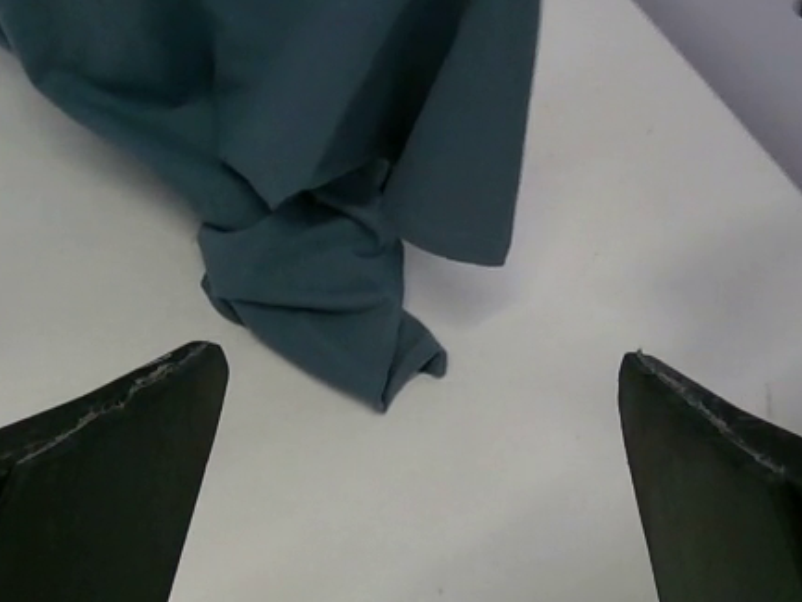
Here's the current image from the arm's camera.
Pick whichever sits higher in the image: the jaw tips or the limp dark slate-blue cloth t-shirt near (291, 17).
the limp dark slate-blue cloth t-shirt near (291, 17)
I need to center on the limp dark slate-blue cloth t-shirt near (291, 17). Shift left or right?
left
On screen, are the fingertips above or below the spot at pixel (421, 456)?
above
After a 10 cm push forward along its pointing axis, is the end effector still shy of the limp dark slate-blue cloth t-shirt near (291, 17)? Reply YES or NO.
YES
